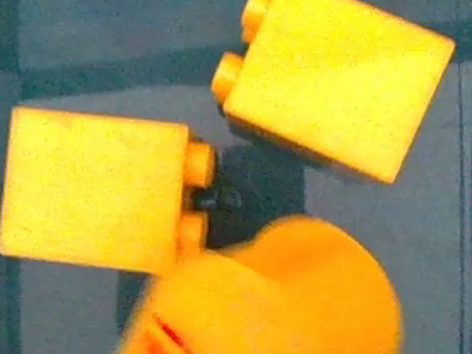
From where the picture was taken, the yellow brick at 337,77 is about 0.137 m away.
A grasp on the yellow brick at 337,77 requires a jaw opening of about 0.039 m.
